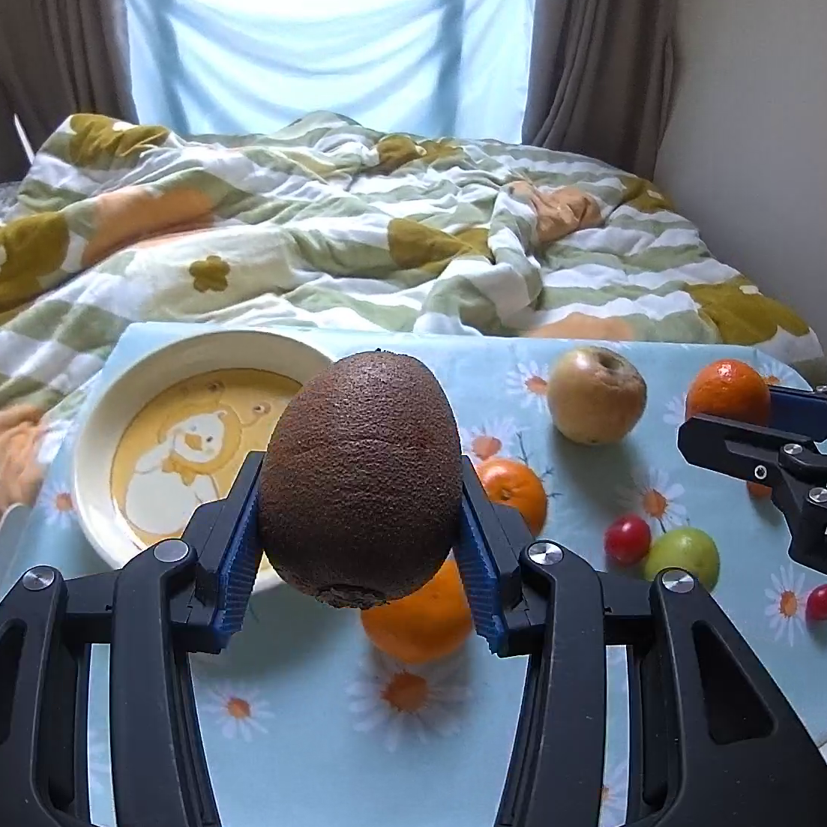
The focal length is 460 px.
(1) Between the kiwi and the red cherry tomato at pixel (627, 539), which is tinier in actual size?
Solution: The red cherry tomato.
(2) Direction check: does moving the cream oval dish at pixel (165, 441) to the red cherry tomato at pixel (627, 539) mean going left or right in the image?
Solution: Right.
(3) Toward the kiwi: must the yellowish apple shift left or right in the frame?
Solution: Left.
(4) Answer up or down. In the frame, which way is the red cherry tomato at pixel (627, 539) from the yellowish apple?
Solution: Down.
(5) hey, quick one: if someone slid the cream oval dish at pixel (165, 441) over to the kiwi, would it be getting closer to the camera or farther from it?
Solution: Closer.
